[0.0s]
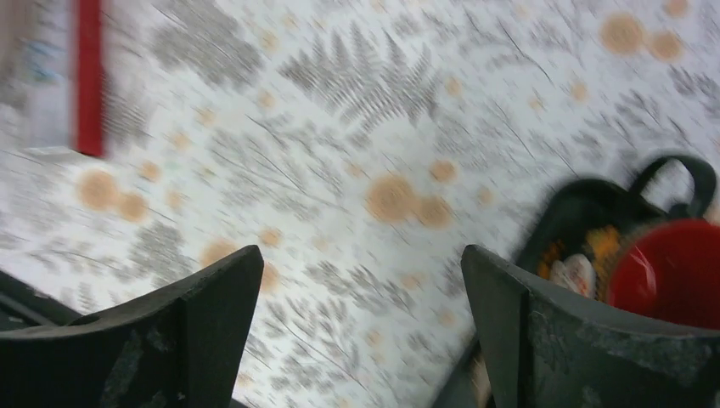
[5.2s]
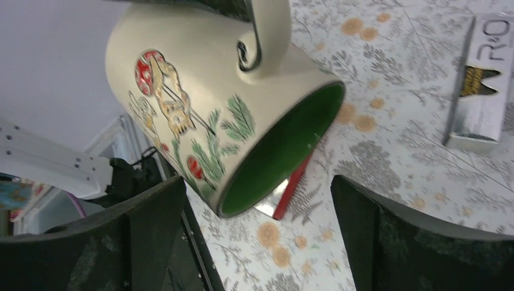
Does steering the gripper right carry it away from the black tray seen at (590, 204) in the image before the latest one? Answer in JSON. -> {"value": false}
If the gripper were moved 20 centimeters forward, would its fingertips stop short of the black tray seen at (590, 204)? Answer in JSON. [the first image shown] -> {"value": false}
